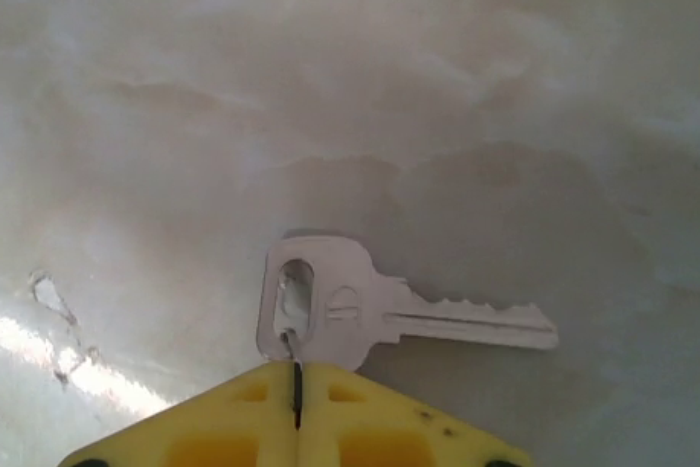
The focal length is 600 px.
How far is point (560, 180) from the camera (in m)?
0.107
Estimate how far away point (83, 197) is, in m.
0.121
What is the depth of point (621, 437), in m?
0.105
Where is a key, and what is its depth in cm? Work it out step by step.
Location: (362, 307)
Edges: (263, 292), (555, 331)
Size in pixels = √((555 − 263)² + (331 − 292)²) = 295 px
Physical size ≈ 5.4 cm
Distance = focal length × physical size / size in pixels = 600 × 5.4 / 295 = 11.0 cm
